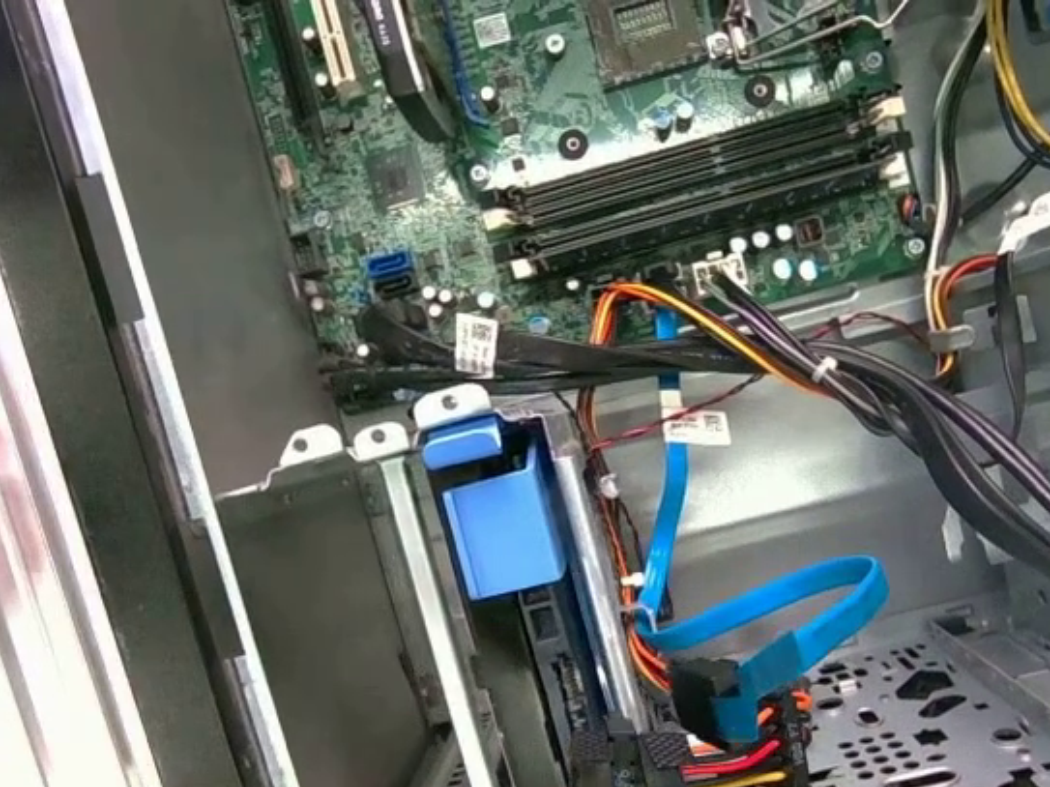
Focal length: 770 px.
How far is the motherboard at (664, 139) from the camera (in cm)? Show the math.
Physical span ≈ 24.1 cm
Edge pixels: (275, 184), (902, 113)
Span in pixels = √((902 − 275)² + (184 − 113)²) = 631 px
Distance from the camera = focal length × physical span / span in pixels = 770 × 24.1 / 631 = 29.4 cm
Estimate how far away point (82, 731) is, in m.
0.358
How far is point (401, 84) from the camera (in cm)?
23.9
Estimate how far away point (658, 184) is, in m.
0.294
